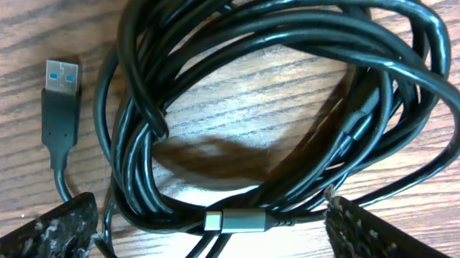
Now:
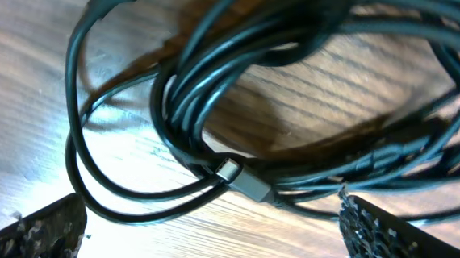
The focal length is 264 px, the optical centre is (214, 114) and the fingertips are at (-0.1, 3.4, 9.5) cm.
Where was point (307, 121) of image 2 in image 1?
[275, 133]
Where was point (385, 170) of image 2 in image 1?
[368, 136]
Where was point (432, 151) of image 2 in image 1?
[388, 100]
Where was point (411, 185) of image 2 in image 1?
[401, 137]
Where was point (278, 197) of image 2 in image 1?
[281, 218]
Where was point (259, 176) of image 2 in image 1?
[250, 210]
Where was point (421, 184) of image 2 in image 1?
[407, 132]
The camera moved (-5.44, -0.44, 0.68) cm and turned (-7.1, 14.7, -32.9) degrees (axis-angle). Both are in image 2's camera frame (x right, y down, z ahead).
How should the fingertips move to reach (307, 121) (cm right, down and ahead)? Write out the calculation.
In image 1: (275, 133)
Lens distortion: small
Without the rotation = (275, 133) rotated by (7.1, -14.7, 32.9) degrees = (199, 112)
Parallax in x = 199 - 307 = -108 px
Pixels from centre = 199 - 214 = -15 px
Depth = (focal length * move right - pixels from centre * move ahead) / parallax = (264 * (-5.44) - (-15) * 0.68) / (-108) = (-1436.16 - (-10.2)) / (-108) = -1425.96 / (-108) = 13.2 cm
Right of the camera = (x - centre x) * depth / focal length = (307 - 214) * 13.2 / 264 = 4.6 cm
Down from the camera = (y - centre y) * depth / focal length = (121 - 114) * 13.2 / 264 = 0.3 cm
From the fingertips = (right, down, depth) - fingertips = (4.6, 0.3, 13.2) - (-0.1, 3.4, 9.5) = (4.7, -3.1, 3.7) cm
Between the fingers? no
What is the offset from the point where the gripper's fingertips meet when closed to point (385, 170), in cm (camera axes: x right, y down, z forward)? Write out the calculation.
In image 1: (368, 136)
Lens distortion: small
Without the rotation = (368, 136) rotated by (7.1, -14.7, 32.9) degrees = (266, 158)
Parallax in x = 266 - 385 = -119 px
Pixels from centre = 266 - 214 = 52 px
Depth = (focal length * move right - pixels from centre * move ahead) / parallax = (264 * (-5.44) - 52 * 0.68) / (-119) = (-1436.16 - 35.36) / (-119) = -1471.52 / (-119) = 12.4 cm
Right of the camera = (x - centre x) * depth / focal length = (385 - 214) * 12.4 / 264 = 8.0 cm
Down from the camera = (y - centre y) * depth / focal length = (170 - 114) * 12.4 / 264 = 2.6 cm
From the fingertips = (right, down, depth) - fingertips = (8.0, 2.6, 12.4) - (-0.1, 3.4, 9.5) = (8.1, -0.8, 2.9) cm
Between the fingers? no
